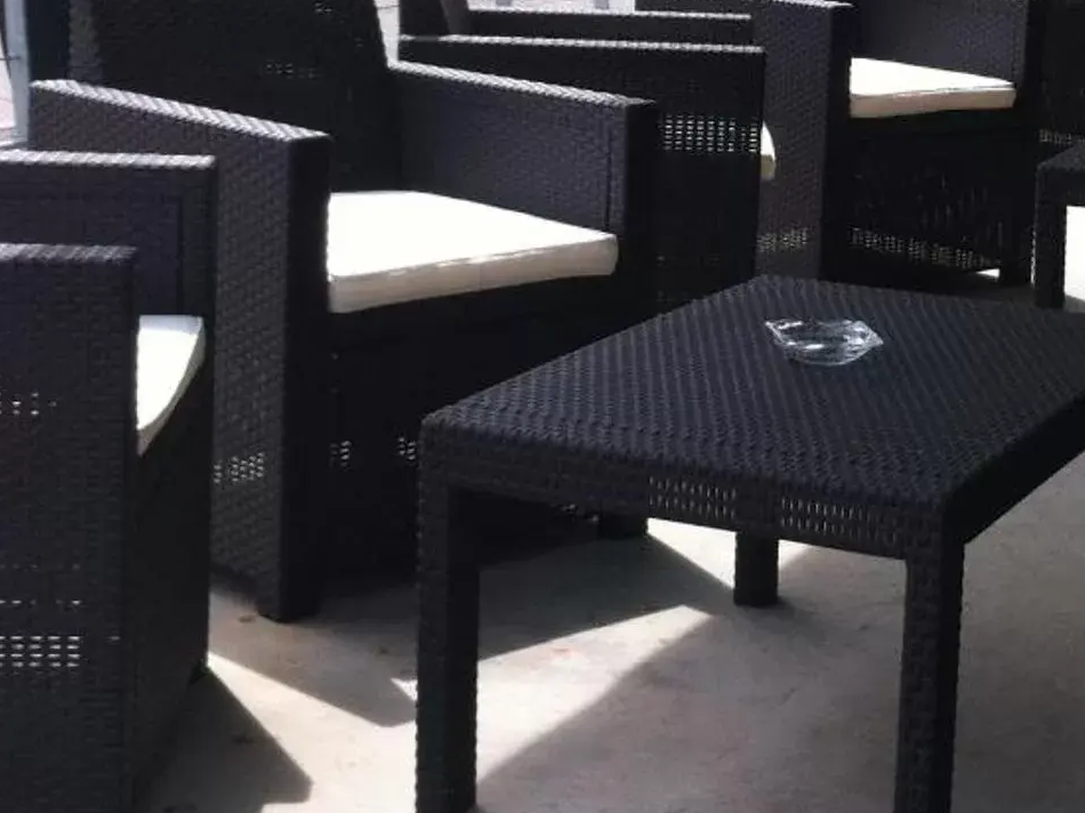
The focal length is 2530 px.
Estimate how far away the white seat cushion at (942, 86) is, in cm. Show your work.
Opposite edges: (848, 87), (1014, 87)
Real size ≈ 33.4 cm
Size in pixels = 1014 - 848 = 166 px
Distance from the camera = focal length × real size / size in pixels = 2530 × 33.4 / 166 = 509.0 cm
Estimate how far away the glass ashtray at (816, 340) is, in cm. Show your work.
Opposite edges: (772, 341), (883, 341)
Real size ≈ 13.0 cm
Size in pixels = 883 - 772 = 111 px
Distance from the camera = focal length × real size / size in pixels = 2530 × 13.0 / 111 = 296.3 cm
